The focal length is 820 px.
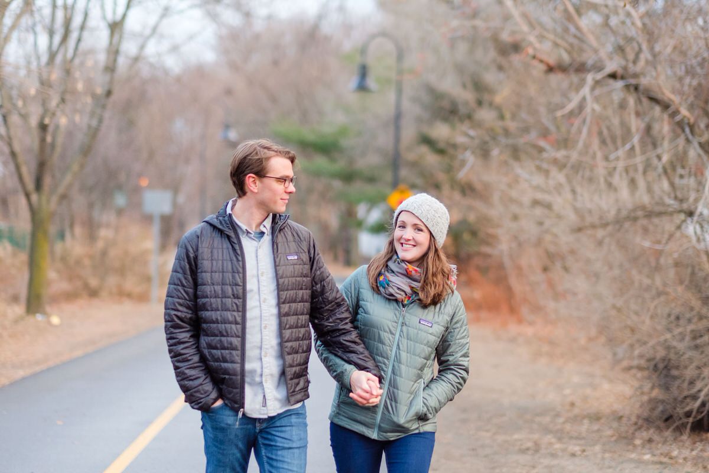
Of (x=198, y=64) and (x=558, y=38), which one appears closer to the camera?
(x=558, y=38)

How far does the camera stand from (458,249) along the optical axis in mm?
23250

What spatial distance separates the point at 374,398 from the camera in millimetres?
3613

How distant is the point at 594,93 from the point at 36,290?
13967 millimetres

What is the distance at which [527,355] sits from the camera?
15.9 metres

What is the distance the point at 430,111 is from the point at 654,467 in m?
17.5

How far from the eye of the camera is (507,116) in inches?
605

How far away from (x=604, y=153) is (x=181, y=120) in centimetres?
3791

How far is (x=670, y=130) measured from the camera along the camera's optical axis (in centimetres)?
899

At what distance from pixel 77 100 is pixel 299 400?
40.1ft

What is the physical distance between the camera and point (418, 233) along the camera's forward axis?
12.8 ft

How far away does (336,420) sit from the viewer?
384 centimetres

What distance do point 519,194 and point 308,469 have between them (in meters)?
9.07

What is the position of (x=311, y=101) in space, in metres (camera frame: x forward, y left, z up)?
(48.22, 2.54, 7.86)

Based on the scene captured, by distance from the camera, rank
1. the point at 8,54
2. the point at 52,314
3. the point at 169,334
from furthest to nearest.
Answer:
the point at 52,314, the point at 8,54, the point at 169,334

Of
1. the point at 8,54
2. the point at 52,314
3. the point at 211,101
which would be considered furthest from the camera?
the point at 211,101

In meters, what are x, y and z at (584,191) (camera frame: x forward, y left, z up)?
(10.25, -2.85, 0.56)

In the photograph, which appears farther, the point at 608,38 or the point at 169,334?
the point at 608,38

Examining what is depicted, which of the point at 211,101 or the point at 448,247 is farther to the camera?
the point at 211,101

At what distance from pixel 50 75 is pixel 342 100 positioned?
31584mm

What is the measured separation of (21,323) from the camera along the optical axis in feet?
56.2

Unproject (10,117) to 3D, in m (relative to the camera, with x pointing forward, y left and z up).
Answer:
(15.36, 6.41, 2.22)

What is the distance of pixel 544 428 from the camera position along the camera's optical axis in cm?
893
